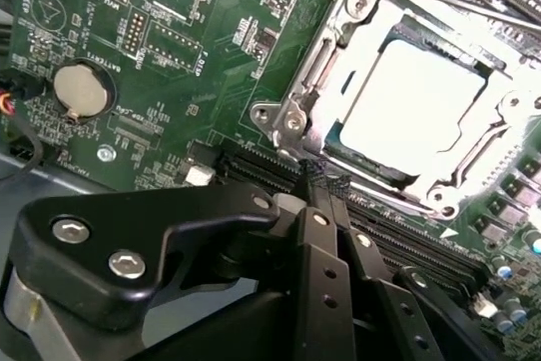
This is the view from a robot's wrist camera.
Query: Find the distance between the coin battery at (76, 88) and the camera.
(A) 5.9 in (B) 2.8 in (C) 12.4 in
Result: (A) 5.9 in
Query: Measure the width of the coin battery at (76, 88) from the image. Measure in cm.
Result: 2.3 cm.
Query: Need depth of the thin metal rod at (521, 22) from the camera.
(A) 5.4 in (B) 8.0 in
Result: (A) 5.4 in
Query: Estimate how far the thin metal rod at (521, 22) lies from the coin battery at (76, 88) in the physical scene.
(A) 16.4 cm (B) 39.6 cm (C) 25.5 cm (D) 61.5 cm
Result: (A) 16.4 cm
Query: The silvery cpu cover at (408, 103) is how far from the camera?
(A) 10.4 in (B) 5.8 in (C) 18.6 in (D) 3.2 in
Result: (B) 5.8 in
